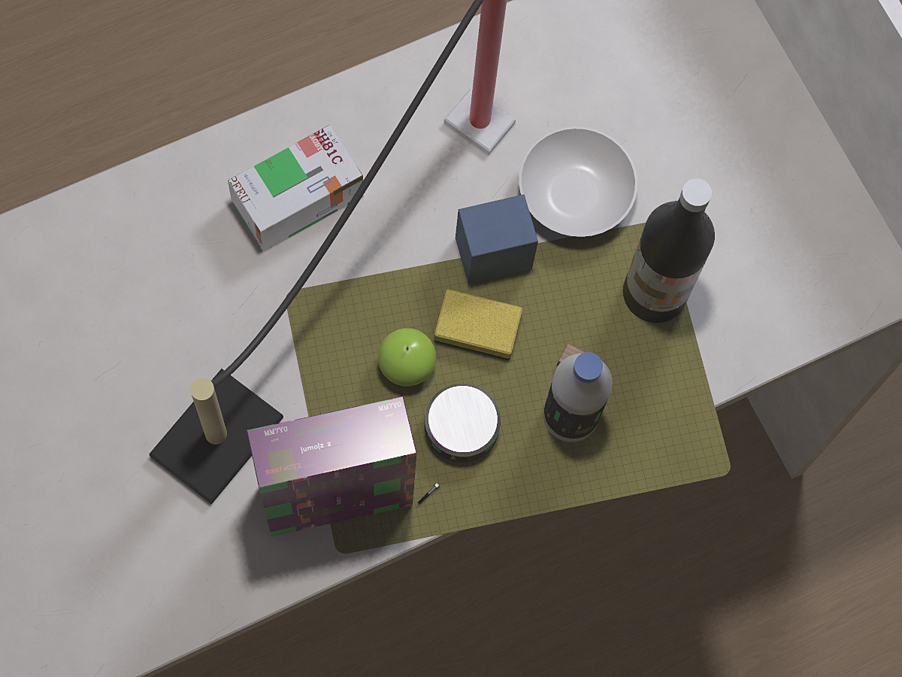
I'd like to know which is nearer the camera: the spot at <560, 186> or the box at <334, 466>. Between the spot at <560, 186> and the box at <334, 466>, the lens is nearest to the box at <334, 466>.
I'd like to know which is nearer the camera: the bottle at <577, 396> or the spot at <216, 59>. Between the bottle at <577, 396> and the spot at <216, 59>, the lens is nearest to the bottle at <577, 396>.
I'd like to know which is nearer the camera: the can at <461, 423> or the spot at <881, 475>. Between the can at <461, 423> and the spot at <881, 475>, the lens is nearest to the can at <461, 423>.
